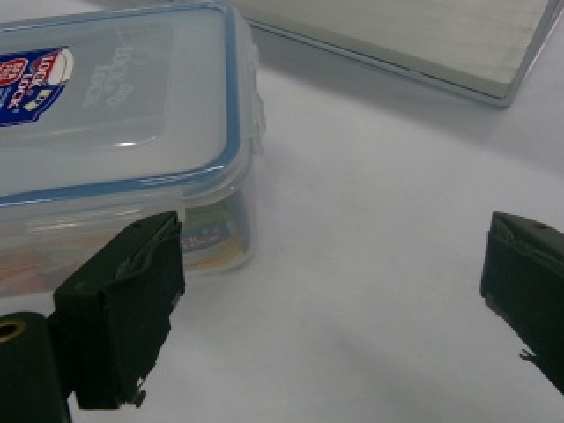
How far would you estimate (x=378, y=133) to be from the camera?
217 mm

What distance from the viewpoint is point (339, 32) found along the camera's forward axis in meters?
0.26

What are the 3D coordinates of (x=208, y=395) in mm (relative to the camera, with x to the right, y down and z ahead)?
(-27, 69, 145)

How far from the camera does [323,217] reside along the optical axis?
18.7 centimetres

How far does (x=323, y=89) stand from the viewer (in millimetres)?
245

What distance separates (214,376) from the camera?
0.15 meters

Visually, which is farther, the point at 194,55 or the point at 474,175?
the point at 474,175

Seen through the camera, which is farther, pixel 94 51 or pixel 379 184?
pixel 379 184

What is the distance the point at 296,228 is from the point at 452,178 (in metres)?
0.09

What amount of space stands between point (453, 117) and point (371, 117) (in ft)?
0.16

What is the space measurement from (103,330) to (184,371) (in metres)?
0.10

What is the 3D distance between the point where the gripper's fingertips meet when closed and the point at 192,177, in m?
0.05

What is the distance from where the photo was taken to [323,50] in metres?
0.27

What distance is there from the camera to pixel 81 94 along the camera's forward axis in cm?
15.2

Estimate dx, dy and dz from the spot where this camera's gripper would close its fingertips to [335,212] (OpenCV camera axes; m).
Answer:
(0.013, -0.006, 0.076)

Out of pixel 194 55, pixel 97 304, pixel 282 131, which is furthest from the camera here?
pixel 282 131

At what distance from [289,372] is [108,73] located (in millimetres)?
139

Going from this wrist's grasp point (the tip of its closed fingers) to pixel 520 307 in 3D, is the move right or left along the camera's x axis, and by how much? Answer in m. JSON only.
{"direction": "right", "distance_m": 0.038}

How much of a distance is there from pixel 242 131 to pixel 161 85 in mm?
44

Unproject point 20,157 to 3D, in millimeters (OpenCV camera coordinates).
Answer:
(-91, -19, 137)

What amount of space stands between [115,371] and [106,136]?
0.09 m

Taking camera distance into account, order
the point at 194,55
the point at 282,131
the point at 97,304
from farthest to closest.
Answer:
the point at 282,131, the point at 194,55, the point at 97,304

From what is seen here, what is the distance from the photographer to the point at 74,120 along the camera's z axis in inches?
5.66

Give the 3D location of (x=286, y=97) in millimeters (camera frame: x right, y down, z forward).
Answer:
(3, -72, 242)

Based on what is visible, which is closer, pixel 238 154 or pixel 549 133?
pixel 238 154

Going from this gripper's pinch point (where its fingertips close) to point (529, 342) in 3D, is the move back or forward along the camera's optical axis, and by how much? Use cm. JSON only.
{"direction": "back", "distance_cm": 3.4}

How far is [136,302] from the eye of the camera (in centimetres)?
7.4
